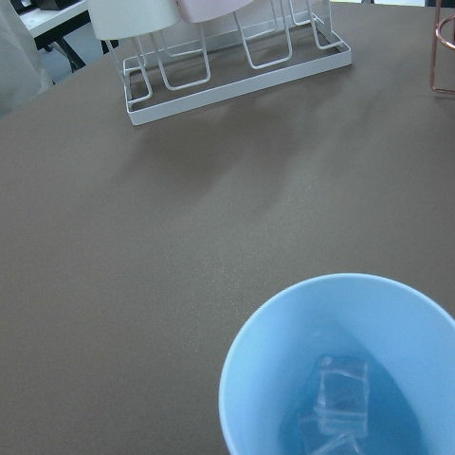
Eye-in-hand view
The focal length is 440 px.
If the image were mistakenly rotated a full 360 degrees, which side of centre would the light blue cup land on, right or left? Right
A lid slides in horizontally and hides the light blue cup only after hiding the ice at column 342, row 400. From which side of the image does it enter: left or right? Left
